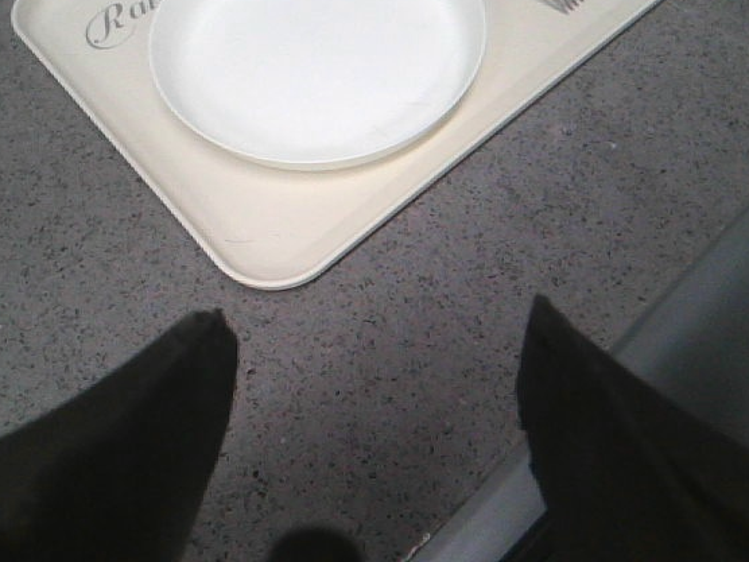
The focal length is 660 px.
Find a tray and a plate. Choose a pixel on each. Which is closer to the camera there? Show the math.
Tray: pixel (272, 225), depth ≈ 32.3 cm
Plate: pixel (317, 39), depth ≈ 38.1 cm
Depths: 32.3 < 38.1
Closer to the camera: tray
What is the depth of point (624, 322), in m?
0.295
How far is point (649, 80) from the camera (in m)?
0.363
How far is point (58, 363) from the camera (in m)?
0.295
